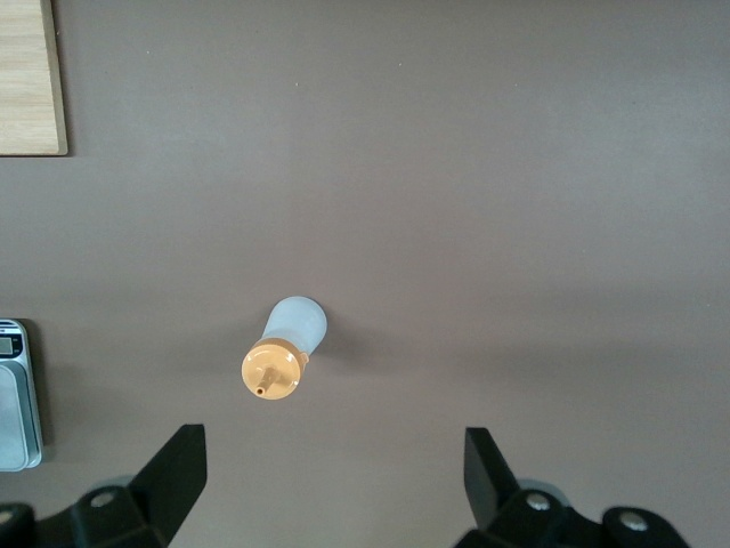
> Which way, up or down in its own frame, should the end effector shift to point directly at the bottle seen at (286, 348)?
down
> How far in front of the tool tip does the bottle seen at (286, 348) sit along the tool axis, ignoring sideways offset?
22.8 centimeters
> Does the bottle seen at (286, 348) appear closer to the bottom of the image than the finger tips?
no
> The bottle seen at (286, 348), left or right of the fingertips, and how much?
left 5.9 centimeters
